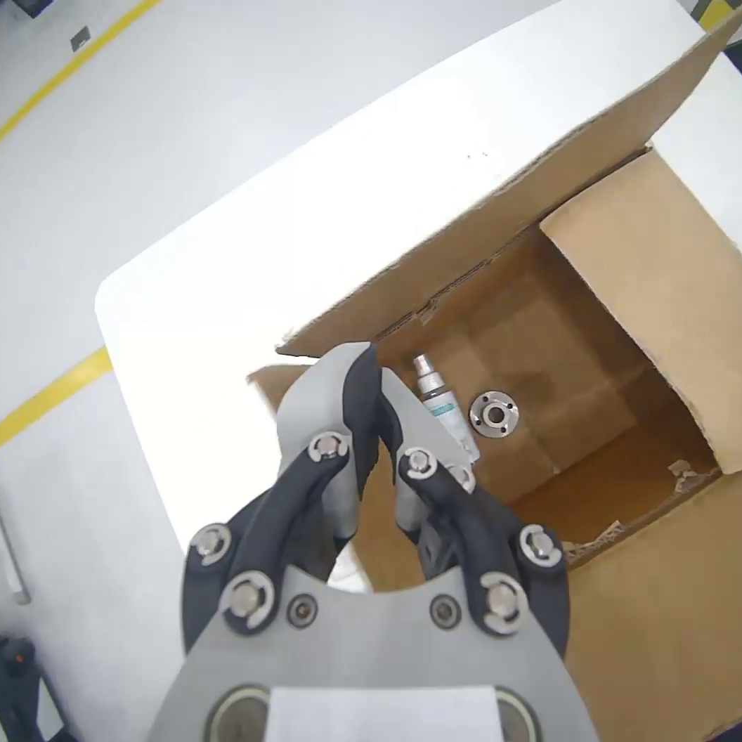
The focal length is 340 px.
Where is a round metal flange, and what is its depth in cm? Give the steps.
Position in the image: (493, 413)
Opposite edges: (494, 391), (494, 437)
Size in the image = 437 − 391 = 46 px
True size ≈ 5.6 cm
Depth = focal length × true size / size in the image = 340 × 5.6 / 46 = 41.4 cm
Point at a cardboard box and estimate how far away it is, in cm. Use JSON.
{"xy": [674, 627], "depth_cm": 19.9}
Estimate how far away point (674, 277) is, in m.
0.24
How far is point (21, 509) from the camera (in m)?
1.25
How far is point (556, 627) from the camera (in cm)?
6.3
